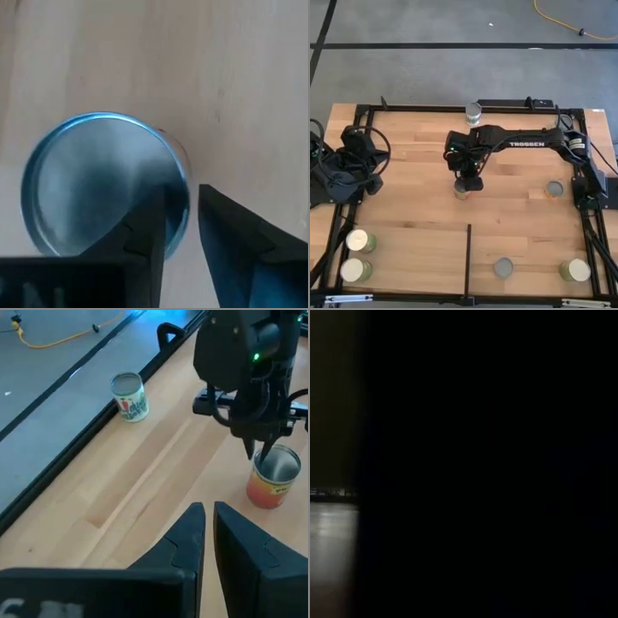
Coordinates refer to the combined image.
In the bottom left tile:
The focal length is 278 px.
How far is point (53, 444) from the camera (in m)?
1.705
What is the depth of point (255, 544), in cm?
7.0
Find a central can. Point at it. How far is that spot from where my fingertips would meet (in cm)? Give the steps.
Where the fingertips would meet: pixel (205, 514), depth ≈ 11.0 cm
Central can: pixel (273, 478), depth ≈ 39.9 cm
Forward = object depth − fingertip depth = 39.9 − 11.0 = 28.9 cm
Right of the fingertips ≈ 12.4 cm
Down from the fingertips ≈ -0.2 cm
Distance = √(forward² + right² + down²) = √(28.9² + 12.4² + (-0.2)²) = 31.4 cm
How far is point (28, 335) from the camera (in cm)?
235.1
